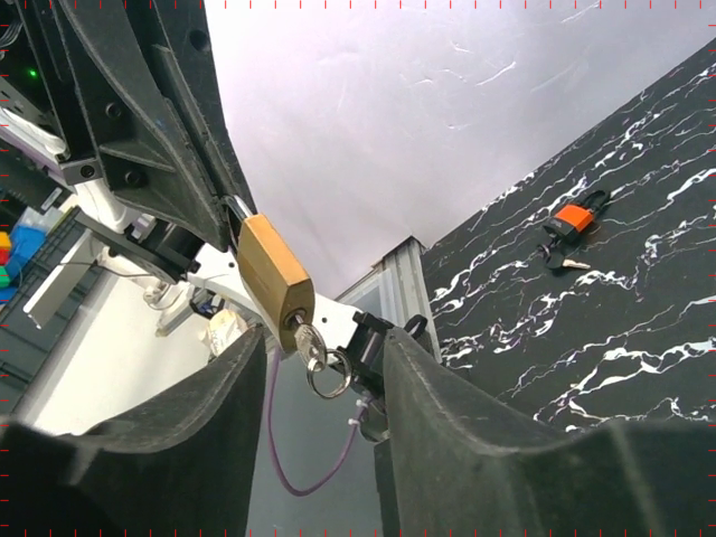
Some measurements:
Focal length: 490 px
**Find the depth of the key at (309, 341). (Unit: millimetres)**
152

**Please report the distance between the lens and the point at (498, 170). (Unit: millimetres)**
783

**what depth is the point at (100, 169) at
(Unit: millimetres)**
215

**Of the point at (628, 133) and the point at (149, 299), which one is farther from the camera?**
point at (149, 299)

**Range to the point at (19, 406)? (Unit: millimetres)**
2043

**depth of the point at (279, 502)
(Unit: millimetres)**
703

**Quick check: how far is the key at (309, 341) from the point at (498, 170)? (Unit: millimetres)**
697

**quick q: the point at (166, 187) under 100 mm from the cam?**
no

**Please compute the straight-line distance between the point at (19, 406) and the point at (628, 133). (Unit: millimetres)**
2447

